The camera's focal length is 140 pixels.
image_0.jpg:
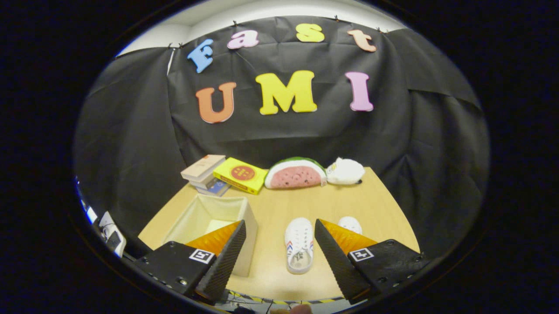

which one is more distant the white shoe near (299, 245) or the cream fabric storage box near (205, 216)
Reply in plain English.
That would be the cream fabric storage box.
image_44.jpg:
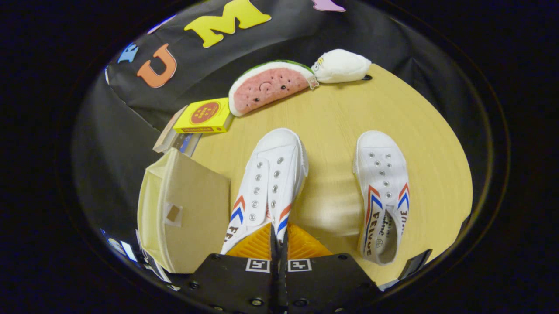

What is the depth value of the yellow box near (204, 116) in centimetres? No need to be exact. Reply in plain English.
Roughly 45cm.
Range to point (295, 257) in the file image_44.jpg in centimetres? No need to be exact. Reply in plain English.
The depth is 8cm.
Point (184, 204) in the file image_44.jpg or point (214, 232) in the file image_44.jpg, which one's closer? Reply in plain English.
That's point (184, 204) in the file image_44.jpg.
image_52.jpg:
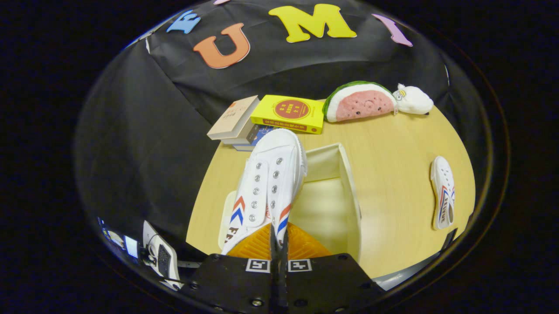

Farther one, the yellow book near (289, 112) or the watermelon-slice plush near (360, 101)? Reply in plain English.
The yellow book is the more distant one.
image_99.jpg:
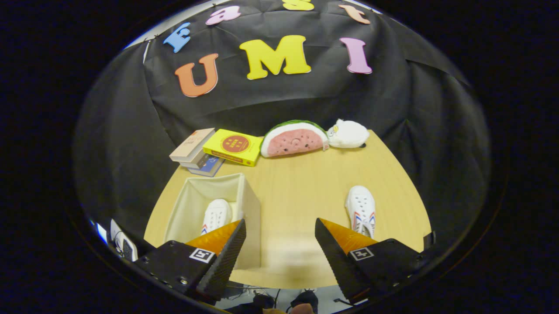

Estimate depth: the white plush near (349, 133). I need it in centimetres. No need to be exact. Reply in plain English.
Maybe 54cm.
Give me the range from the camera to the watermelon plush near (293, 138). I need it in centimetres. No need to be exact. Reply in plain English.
Depth: 56cm.
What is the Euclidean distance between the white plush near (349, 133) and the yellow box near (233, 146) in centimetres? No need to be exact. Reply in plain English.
Just about 51cm.
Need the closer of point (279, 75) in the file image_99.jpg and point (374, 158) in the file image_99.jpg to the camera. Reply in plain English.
Closer: point (374, 158) in the file image_99.jpg
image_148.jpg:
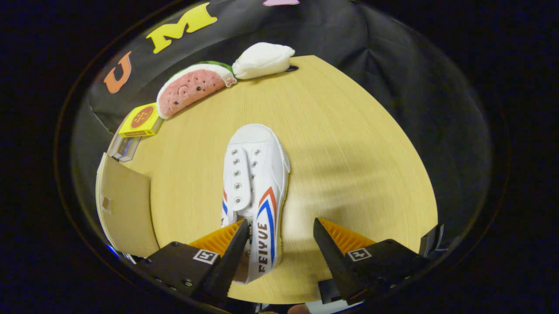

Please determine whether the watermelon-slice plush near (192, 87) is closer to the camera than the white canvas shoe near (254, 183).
No.
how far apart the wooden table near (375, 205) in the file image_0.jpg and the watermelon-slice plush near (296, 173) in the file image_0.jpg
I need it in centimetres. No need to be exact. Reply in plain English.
It comes to 39cm.
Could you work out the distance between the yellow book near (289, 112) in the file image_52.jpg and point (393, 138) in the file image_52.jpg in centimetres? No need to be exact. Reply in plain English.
That's roughly 40cm.
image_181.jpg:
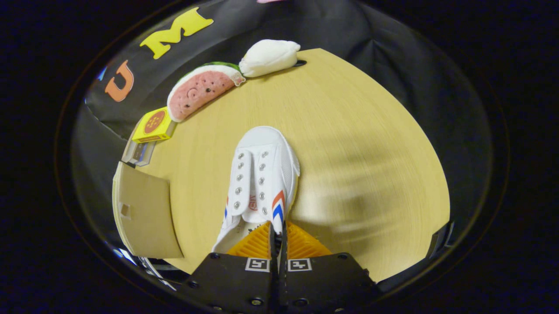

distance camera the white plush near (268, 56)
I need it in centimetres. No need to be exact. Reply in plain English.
Approximately 26cm.
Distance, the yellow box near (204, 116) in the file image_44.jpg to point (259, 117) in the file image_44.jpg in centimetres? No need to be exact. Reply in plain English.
~23cm
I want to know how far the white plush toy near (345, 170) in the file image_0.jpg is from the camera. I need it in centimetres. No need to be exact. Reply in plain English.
About 60cm.
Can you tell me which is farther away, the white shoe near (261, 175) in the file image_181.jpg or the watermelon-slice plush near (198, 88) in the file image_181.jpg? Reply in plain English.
I'd go with the watermelon-slice plush.
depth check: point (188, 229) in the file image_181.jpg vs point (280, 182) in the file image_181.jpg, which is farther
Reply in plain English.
Point (188, 229) in the file image_181.jpg, I'd say.
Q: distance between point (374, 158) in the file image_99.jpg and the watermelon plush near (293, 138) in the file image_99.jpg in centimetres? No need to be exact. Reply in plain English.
37cm or so.
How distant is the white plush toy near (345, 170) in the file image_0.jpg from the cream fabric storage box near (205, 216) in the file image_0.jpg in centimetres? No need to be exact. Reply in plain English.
Just about 63cm.
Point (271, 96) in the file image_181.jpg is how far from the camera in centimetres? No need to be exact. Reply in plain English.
It's 30cm away.
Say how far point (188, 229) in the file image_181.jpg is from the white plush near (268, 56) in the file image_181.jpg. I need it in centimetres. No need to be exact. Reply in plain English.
Roughly 51cm in a straight line.
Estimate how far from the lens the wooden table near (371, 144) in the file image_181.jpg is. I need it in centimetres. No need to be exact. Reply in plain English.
Depth: 17cm.
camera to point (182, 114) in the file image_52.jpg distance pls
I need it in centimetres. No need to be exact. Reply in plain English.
Maybe 70cm.
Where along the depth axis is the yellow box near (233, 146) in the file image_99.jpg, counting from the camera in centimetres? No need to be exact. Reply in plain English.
Approximately 61cm.
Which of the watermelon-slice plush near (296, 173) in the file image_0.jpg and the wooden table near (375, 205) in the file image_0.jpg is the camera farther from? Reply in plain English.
It's the watermelon-slice plush.
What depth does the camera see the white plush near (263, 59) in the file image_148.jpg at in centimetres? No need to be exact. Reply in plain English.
27cm from the camera.
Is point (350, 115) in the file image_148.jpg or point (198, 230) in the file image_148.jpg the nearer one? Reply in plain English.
Point (198, 230) in the file image_148.jpg.
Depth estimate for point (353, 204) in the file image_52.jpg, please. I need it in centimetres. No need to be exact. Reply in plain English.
The depth is 17cm.
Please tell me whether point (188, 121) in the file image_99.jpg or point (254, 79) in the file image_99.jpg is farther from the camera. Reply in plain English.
Point (188, 121) in the file image_99.jpg is the farther one.
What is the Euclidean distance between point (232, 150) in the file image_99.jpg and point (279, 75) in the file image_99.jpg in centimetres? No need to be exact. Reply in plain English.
About 52cm apart.
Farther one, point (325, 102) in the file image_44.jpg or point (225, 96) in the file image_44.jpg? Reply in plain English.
It would be point (225, 96) in the file image_44.jpg.
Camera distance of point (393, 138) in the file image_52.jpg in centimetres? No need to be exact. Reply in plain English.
36cm, roughly.
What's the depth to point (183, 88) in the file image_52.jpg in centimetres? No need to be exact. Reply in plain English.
65cm from the camera.
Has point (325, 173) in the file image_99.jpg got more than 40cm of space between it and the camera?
Yes.
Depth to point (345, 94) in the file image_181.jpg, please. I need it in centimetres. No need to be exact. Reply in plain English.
Maybe 23cm.
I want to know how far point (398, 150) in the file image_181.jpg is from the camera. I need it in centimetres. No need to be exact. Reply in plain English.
About 15cm.
